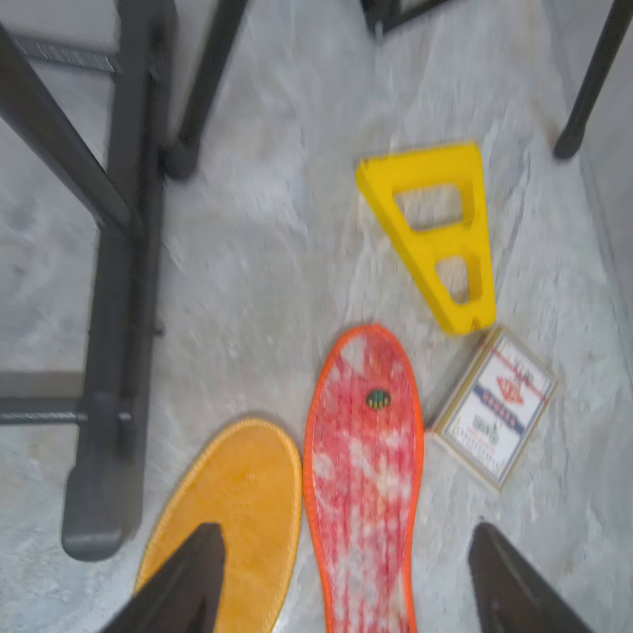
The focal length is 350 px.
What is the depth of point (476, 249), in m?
0.255
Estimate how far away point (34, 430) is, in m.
0.187
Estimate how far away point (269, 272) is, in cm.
23.0
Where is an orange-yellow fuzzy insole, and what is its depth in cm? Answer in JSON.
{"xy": [240, 489], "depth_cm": 20.6}
